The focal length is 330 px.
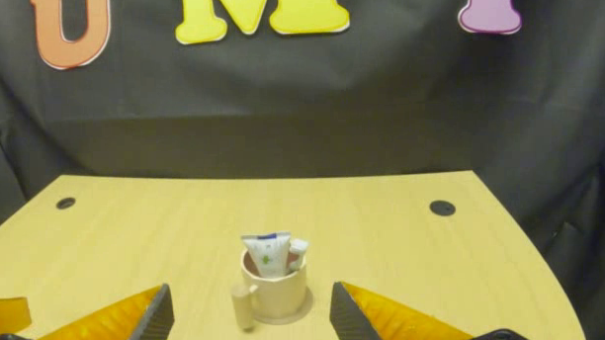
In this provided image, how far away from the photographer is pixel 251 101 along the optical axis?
65.8cm

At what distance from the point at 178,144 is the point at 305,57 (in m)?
0.365

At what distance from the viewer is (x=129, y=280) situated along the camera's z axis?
1.462 ft

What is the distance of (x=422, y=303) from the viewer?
39.7 cm

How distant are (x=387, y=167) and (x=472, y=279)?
362 mm

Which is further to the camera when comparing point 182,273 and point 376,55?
point 376,55

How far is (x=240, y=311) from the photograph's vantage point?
13.98 inches

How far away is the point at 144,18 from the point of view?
1.968 feet

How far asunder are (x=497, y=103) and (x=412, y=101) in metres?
0.214

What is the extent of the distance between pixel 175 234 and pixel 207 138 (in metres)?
0.262

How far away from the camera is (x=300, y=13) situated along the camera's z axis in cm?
58.0

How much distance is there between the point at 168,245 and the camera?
53.3 cm

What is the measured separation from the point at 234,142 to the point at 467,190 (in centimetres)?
53.0

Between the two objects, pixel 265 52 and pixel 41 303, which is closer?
pixel 41 303

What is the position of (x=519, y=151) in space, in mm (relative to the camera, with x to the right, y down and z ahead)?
(546, -52, 678)

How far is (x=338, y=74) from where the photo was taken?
62.6 cm

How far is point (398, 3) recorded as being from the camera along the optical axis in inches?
21.71

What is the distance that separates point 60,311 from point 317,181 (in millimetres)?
593

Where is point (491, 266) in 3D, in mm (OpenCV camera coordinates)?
(315, 170, 442)

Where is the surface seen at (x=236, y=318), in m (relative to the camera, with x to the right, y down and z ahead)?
(-0.075, 0.212, 0.364)

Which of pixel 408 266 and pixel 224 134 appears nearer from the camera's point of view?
pixel 408 266
